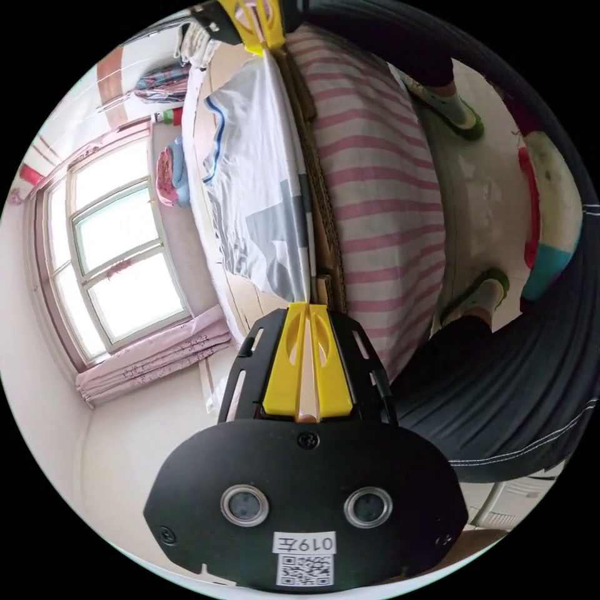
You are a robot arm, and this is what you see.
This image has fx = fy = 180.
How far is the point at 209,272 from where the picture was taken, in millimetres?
The depth is 2162mm.
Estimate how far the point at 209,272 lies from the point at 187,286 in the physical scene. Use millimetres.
That's roughly 411mm.
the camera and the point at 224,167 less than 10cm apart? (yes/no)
no
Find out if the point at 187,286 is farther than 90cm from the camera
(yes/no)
yes
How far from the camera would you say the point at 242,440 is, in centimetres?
About 4cm.
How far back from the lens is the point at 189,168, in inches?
44in, roughly.
